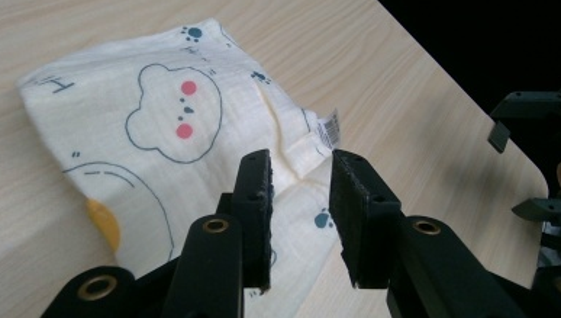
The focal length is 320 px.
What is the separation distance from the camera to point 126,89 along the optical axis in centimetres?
15.5

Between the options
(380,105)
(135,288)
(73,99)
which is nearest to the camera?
(135,288)

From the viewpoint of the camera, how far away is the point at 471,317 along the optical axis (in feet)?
0.16

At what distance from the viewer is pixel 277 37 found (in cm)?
27.5

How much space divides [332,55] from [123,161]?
21.7 centimetres

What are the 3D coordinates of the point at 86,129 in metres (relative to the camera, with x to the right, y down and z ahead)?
(-0.087, -0.013, 0.139)

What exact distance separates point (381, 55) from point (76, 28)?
274 mm

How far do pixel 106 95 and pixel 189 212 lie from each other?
7.0 cm

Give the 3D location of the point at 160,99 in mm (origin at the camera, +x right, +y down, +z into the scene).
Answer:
(-64, -31, 165)

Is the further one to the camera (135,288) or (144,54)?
(144,54)

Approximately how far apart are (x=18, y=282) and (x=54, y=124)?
7.2 centimetres

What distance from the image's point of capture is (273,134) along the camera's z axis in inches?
7.35

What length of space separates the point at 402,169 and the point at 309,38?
0.477 ft

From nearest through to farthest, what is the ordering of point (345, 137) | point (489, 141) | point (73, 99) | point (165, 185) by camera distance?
1. point (73, 99)
2. point (165, 185)
3. point (345, 137)
4. point (489, 141)

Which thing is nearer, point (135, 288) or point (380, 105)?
point (135, 288)

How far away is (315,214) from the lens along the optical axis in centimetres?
19.1

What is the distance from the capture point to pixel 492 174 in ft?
1.08

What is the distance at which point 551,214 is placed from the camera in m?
0.20

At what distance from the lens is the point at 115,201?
0.14m

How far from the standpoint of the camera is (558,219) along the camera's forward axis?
20.6 cm

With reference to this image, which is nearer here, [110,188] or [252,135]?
[110,188]

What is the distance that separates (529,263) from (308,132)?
262 millimetres

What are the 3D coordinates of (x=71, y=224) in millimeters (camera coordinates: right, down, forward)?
(-104, 32, 153)
